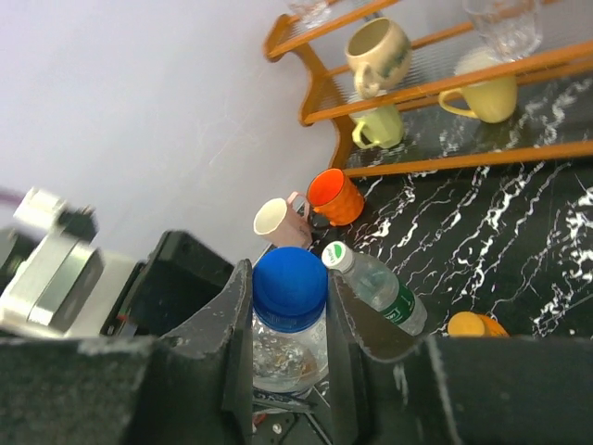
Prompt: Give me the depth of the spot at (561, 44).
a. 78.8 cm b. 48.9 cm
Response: b

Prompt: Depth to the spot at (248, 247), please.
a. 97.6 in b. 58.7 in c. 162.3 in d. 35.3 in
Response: d

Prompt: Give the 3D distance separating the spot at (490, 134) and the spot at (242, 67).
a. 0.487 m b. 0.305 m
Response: a

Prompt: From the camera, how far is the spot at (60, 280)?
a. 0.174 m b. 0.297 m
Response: a

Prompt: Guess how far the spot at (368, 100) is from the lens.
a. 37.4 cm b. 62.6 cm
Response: b

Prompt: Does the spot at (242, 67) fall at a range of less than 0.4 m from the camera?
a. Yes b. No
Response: b

